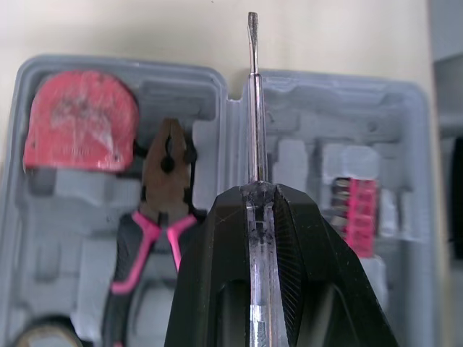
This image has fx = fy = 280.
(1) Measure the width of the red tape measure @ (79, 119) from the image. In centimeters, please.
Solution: ~5.8cm
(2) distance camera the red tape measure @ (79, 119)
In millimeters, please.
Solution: ~156mm
